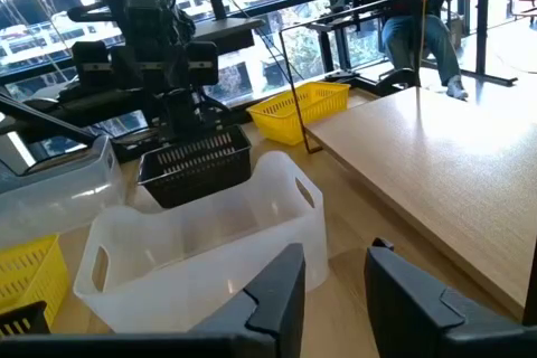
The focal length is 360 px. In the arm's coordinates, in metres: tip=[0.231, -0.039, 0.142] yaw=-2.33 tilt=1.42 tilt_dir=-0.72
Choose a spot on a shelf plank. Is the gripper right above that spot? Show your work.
Shelf plank: at (463, 161)
Where the gripper would land: below the image
Error right in the image ≈ 0.136 m
Error up in the image ≈ 0.258 m
Image right, in the arm's axes = (cos(yaw), sin(yaw)) = (cos(-2.33), sin(-2.33)) = (-0.688, -0.725)
Image up, in the arm's axes = (-sin(yaw), cos(yaw)) = (0.725, -0.688)
Move = error right · image right + error up · image up = 0.136 · (-0.688, -0.725) + 0.258 · (0.725, -0.688) = (0.093, -0.276) m
Goal = tip + move = (0.231, -0.039) + (0.093, -0.276) = (0.324, -0.315) m
Distance to move = √(0.093² + (-0.276)²) = 0.291 m
Lined up (within 0.02 m)? 0.291 ≥ 0.02, so no
